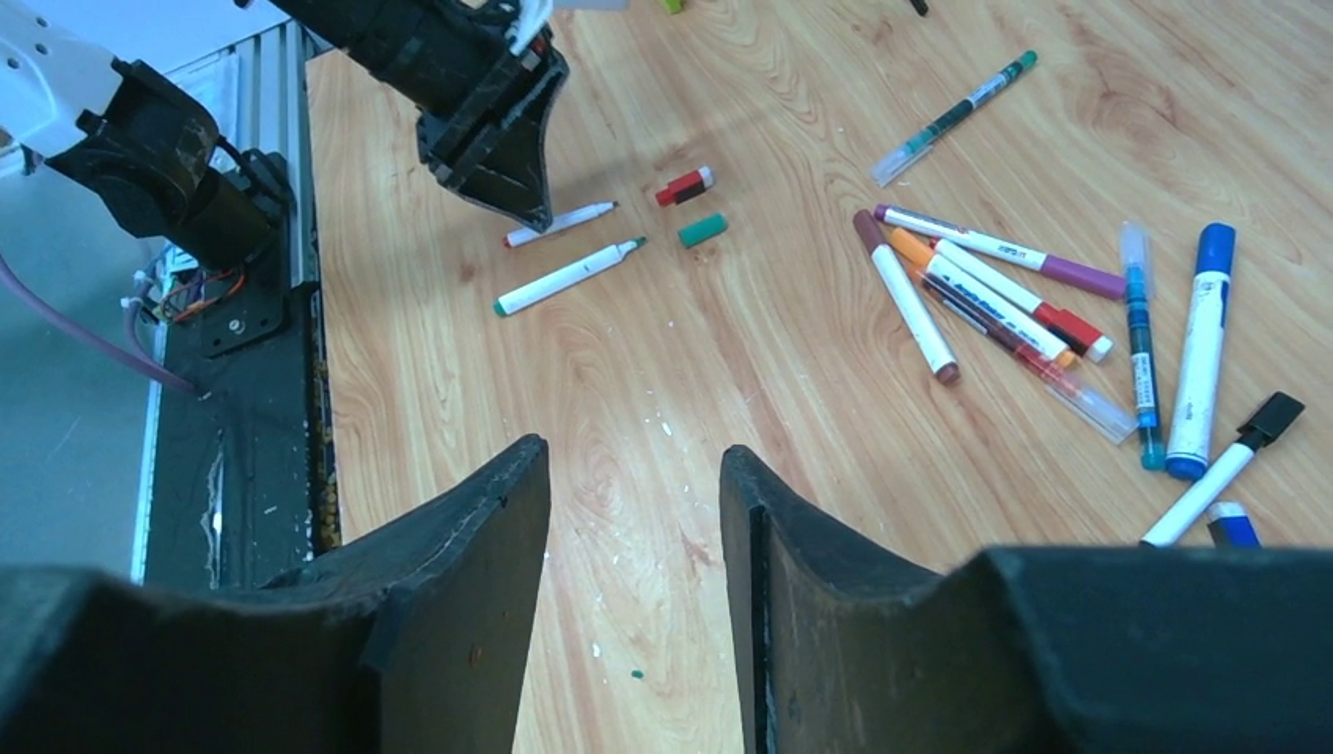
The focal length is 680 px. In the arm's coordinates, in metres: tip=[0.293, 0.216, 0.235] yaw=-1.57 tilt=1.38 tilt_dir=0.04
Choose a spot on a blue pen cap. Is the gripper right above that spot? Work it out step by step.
Blue pen cap: at (1219, 234)
Where the gripper would land: (734, 614)
Offset right in the image ~ 0.267 m
Offset up in the image ~ 0.176 m
Image right, in the arm's axes = (cos(yaw), sin(yaw)) = (cos(-1.57), sin(-1.57)) = (0.001, -1.000)
Image up, in the arm's axes = (-sin(yaw), cos(yaw)) = (1.000, 0.001)
Move = offset right * image right + offset up * image up = 0.267 * (0.001, -1.000) + 0.176 * (1.000, 0.001) = (0.176, -0.267) m
Goal = tip + move = (0.293, 0.216) + (0.176, -0.267) = (0.469, -0.051) m
Distance to move = sqrt(0.176**2 + (-0.267)**2) = 0.320 m
Lined up (within 0.02 m)? 0.320 >= 0.02, so no
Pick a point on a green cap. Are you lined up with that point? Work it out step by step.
Green cap: at (709, 226)
Where the gripper would land: (734, 614)
Offset right in the image ~ -0.003 m
Offset up in the image ~ 0.240 m
Image right, in the arm's axes = (cos(yaw), sin(yaw)) = (cos(-1.57), sin(-1.57)) = (0.001, -1.000)
Image up, in the arm's axes = (-sin(yaw), cos(yaw)) = (1.000, 0.001)
Move = offset right * image right + offset up * image up = -0.003 * (0.001, -1.000) + 0.240 * (1.000, 0.001) = (0.240, 0.003) m
Goal = tip + move = (0.293, 0.216) + (0.240, 0.003) = (0.533, 0.219) m
Distance to move = sqrt(0.240**2 + 0.003**2) = 0.240 m
Lined up (within 0.02 m)? 0.240 >= 0.02, so no
